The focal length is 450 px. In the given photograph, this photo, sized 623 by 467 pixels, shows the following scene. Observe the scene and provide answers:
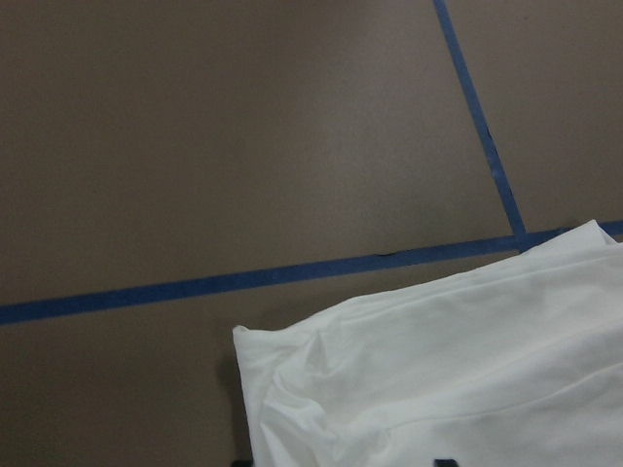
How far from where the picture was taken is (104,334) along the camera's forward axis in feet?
0.791

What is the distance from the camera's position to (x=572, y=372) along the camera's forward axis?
0.271m

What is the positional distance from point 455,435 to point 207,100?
0.251 meters

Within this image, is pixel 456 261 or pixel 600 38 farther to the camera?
pixel 600 38

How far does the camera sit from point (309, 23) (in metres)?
0.332

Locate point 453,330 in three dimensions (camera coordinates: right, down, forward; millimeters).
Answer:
(83, 56, 268)

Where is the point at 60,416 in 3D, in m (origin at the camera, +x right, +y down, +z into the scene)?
(-0.125, 0.090, 0.225)

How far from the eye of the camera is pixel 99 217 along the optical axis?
262 mm

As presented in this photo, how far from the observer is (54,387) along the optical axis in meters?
0.229

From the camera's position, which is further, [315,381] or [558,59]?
[558,59]

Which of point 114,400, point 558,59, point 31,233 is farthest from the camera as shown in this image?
point 558,59

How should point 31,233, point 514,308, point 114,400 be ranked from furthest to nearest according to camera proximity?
point 514,308, point 31,233, point 114,400

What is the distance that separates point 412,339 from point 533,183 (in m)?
0.148

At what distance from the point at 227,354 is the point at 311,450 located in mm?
66

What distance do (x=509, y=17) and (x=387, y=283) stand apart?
0.255 meters

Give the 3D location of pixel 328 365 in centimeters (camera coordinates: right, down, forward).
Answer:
(0.9, 6.8, 23.9)

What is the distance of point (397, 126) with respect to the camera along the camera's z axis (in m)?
0.313

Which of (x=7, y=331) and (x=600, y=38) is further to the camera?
(x=600, y=38)

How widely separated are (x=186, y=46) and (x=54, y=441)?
252mm

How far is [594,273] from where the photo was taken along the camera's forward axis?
29.6 cm

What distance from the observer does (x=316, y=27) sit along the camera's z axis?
0.332m

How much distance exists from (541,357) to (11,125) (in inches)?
13.77

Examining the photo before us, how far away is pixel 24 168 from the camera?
0.266 meters
